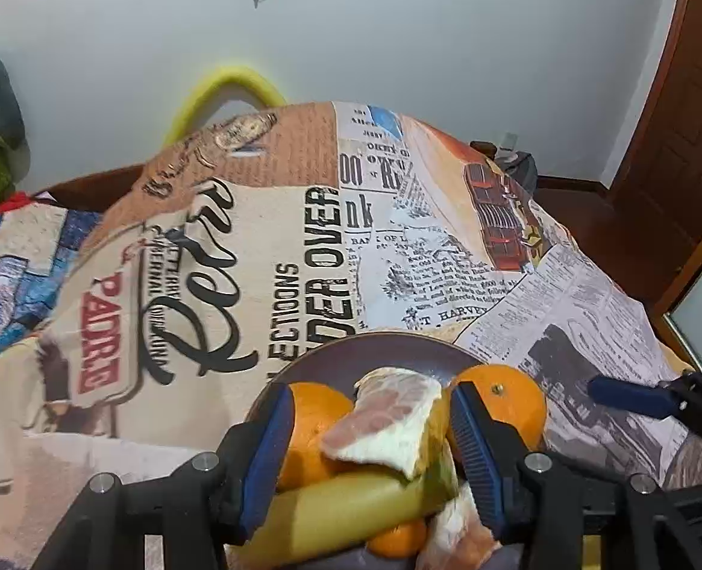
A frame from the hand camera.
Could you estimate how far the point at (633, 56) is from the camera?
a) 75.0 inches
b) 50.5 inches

b

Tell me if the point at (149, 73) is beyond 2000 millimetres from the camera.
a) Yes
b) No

b

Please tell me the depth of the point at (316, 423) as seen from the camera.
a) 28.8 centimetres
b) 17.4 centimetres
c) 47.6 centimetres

b

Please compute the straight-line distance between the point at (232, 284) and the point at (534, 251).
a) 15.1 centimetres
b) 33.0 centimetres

b

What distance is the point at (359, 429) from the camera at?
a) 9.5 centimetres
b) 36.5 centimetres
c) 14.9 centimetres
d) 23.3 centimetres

c

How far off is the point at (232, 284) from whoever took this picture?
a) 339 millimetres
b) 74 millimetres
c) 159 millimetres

a

